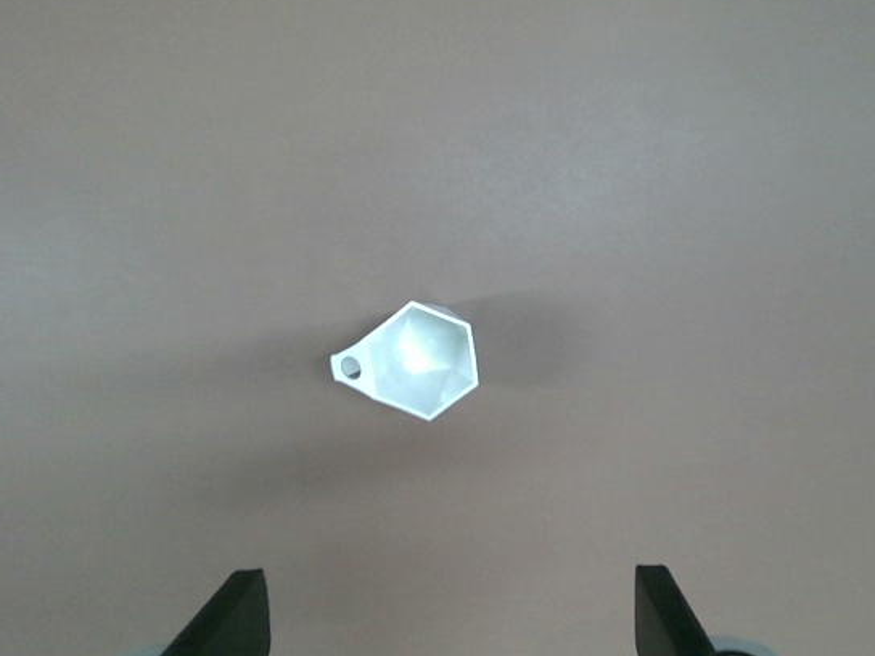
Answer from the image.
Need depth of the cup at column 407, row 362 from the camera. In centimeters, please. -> 52.5 cm.
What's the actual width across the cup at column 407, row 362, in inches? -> 4.0 in.
